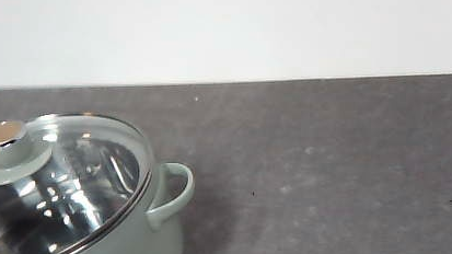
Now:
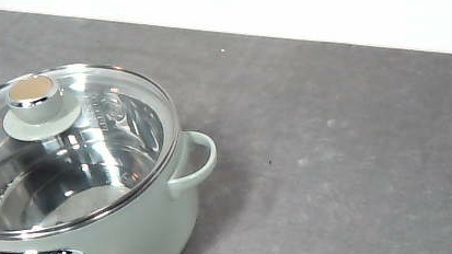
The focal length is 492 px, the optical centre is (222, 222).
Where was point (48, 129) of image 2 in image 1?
[19, 172]
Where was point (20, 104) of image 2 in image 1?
out of view
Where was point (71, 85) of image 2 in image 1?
[44, 137]
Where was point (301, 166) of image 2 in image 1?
[285, 194]
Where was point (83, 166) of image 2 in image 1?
[64, 218]
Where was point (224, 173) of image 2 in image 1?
[208, 208]
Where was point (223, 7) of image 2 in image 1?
[193, 58]
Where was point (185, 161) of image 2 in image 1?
[163, 192]
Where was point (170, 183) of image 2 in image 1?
[149, 213]
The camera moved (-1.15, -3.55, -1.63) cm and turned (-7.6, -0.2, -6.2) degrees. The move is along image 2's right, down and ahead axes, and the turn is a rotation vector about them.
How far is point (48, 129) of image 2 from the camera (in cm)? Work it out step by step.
Same point in image 1: (19, 172)
Lens distortion: small
Corrected for the turn = (19, 172) rotated by (7.6, 0.2, 6.2) degrees = (26, 83)
Disparity in y = 83 - 129 = -46 px
Pixels from centre = 83 - 222 = -139 px
Depth = (focal length × move down - pixels from centre × move ahead) / disparity = (492 × (-3.55) - (-139) × (-1.63)) / (-46) = (-1746.6 - 226.57) / (-46) = -1973.17 / (-46) = 42.9 cm
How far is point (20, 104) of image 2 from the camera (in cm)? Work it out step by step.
Same point in image 1: out of view, so can't triangulate
Estimated depth ≈ 41.4 cm
